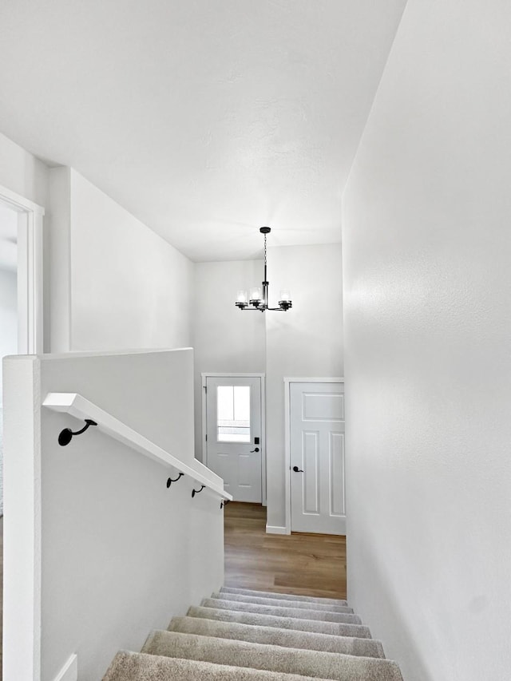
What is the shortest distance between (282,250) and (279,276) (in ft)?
1.01

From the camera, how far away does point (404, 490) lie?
128 centimetres

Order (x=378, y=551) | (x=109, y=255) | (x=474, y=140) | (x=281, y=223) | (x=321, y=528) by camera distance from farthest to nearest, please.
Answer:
(x=321, y=528) > (x=281, y=223) > (x=109, y=255) > (x=378, y=551) > (x=474, y=140)

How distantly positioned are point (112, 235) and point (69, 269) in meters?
0.67

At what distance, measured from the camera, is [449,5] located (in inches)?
34.9

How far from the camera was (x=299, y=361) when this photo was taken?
4.34 m

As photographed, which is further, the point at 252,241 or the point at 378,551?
the point at 252,241

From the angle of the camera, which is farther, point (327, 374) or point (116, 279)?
point (327, 374)

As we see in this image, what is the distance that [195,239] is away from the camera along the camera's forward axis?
4039mm

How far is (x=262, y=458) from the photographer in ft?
16.4

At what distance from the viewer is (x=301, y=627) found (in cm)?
196

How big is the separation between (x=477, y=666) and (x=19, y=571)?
3.62 ft

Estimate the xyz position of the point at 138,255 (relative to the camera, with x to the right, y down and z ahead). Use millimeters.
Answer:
(-1036, -757, 3340)

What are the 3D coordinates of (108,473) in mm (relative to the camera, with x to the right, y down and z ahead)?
(-533, 479, 1363)

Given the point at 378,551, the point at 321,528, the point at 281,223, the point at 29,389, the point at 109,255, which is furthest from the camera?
the point at 321,528

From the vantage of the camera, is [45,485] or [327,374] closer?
[45,485]

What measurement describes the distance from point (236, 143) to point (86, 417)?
1.72 meters

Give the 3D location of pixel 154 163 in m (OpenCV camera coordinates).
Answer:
(-0.63, -1.10, 2.34)

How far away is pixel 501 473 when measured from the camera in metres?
0.69

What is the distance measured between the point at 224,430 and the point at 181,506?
10.1 feet

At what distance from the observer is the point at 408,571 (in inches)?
49.1

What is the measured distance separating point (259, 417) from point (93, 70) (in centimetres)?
415

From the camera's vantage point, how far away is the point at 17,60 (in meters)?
1.50
